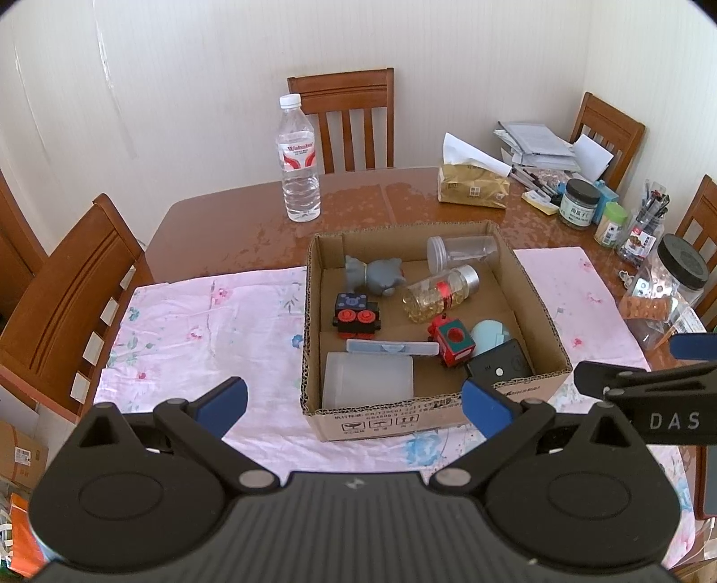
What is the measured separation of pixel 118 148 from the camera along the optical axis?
1.066 metres

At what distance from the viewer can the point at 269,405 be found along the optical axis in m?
0.344

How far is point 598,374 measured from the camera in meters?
0.130

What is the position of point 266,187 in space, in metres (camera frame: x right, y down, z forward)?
(-0.190, -0.245, 0.672)

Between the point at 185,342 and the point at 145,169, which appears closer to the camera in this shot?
the point at 185,342

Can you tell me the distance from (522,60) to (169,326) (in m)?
1.528

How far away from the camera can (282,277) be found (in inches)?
18.65

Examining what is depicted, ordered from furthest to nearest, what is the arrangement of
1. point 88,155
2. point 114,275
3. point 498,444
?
point 88,155
point 114,275
point 498,444

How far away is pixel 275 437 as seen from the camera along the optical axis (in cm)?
31.9

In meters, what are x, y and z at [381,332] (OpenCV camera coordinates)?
(0.031, 0.036, 0.386)

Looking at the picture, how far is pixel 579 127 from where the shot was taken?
1.100 m

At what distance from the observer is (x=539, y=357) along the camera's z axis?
0.323 metres

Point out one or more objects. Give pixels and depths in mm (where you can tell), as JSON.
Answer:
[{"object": "pale blue case", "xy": [392, 347], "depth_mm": 327}, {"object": "water bottle", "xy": [299, 162]}, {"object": "pill bottle", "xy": [442, 292], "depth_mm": 368}, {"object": "red-green toy", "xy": [452, 342], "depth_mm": 318}, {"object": "pink floral cloth", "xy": [201, 323], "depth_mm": 425}, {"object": "cardboard box", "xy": [313, 381], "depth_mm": 301}]

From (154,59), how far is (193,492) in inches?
56.54

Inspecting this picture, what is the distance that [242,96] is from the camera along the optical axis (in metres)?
1.042

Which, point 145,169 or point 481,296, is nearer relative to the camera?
point 481,296

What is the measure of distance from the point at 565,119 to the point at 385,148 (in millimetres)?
917

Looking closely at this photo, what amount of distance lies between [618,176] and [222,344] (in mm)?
1449
